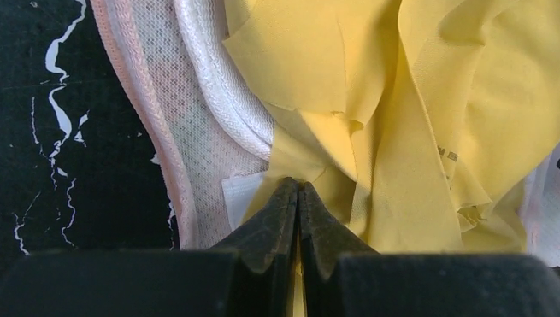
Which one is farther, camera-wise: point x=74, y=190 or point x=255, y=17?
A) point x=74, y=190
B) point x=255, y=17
A)

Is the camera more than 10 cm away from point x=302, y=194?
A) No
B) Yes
B)

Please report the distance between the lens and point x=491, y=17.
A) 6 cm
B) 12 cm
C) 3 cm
B)

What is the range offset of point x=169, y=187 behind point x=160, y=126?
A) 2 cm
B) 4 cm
A)

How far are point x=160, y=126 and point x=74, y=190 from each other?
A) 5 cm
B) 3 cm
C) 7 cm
A)

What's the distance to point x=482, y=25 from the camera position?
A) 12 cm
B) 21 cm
A)

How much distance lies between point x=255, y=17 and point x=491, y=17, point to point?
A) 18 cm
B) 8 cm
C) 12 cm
B)

